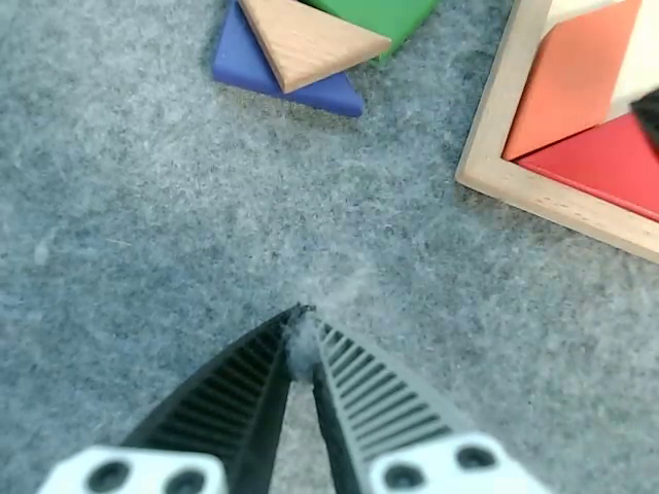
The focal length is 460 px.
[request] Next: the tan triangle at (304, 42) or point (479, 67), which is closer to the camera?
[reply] The tan triangle at (304, 42), I think.
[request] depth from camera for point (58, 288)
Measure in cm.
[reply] Approximately 13.4 cm.
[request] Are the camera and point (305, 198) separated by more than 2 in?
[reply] yes
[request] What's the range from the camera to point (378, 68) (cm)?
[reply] Estimated at 15.2 cm.
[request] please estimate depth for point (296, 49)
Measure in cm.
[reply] I'd say 13.3 cm.
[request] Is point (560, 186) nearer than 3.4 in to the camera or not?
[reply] no
